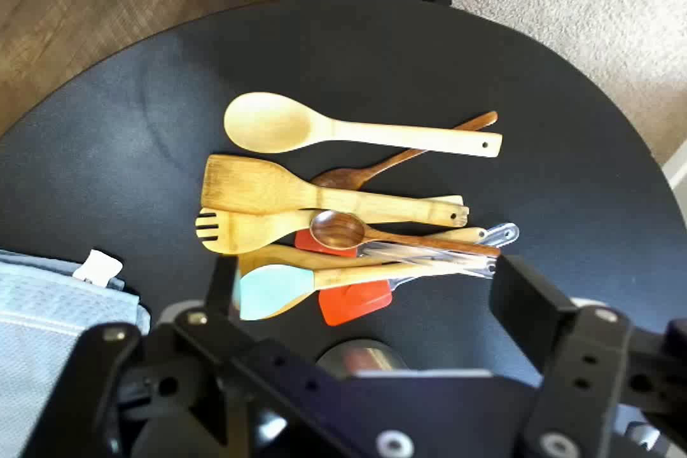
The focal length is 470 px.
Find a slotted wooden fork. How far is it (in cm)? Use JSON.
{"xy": [235, 234], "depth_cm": 50.9}
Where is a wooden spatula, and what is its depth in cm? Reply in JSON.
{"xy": [242, 185], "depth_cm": 49.7}
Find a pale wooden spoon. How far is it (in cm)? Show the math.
Location: (270, 123)
Opposite edges: (224, 116), (446, 153)
Size in pixels = √((446 − 224)² + (153 − 116)²) = 225 px
Physical size ≈ 25.0 cm
Depth = focal length × physical size / size in pixels = 470 × 25.0 / 225 = 52.2 cm
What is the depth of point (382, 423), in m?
0.074
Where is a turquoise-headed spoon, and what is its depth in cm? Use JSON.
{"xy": [273, 291], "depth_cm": 51.2}
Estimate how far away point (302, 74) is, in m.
0.481
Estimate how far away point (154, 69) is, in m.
0.459
